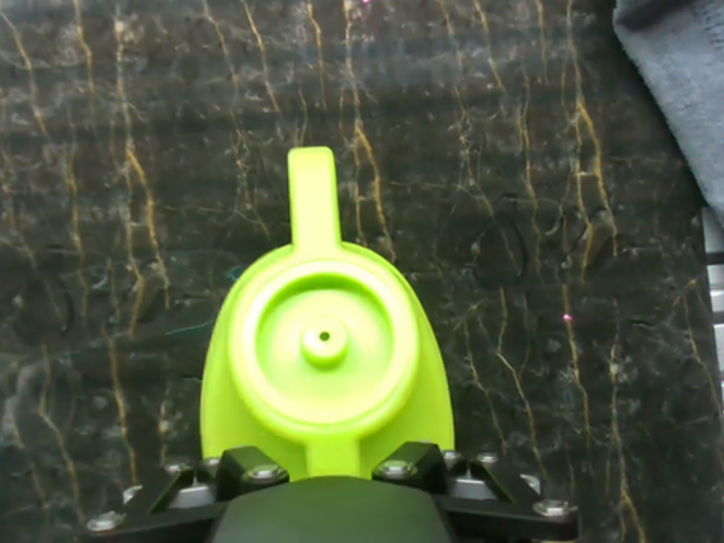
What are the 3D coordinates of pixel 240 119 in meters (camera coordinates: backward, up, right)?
(-0.440, 0.099, -0.079)

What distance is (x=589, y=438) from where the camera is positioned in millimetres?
458

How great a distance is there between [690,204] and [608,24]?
5.18 inches

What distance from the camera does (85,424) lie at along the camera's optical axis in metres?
0.432

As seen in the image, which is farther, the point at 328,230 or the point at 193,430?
the point at 193,430

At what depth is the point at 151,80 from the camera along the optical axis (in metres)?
0.436

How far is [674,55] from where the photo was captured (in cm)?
44.8

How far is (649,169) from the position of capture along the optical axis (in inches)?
18.19

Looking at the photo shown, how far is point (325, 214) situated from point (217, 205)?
159 mm

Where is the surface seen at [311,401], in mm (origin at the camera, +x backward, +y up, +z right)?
(-277, -53, -21)

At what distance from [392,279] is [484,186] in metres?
0.185

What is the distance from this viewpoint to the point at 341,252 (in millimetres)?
296

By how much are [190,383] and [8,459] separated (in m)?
0.123

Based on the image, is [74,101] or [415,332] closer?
[415,332]

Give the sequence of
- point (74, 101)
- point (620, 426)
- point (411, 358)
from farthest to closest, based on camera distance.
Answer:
1. point (620, 426)
2. point (74, 101)
3. point (411, 358)

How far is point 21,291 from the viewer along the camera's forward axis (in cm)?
42.9

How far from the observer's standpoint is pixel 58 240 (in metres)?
0.431

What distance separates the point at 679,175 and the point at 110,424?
407mm

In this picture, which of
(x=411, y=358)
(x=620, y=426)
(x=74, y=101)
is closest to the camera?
(x=411, y=358)

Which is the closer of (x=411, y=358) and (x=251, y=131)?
(x=411, y=358)

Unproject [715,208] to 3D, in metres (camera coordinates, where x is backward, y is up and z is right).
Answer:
(-0.456, 0.041, 0.232)

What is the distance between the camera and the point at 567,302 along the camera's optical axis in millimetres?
457

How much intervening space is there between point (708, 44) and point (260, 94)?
294 millimetres
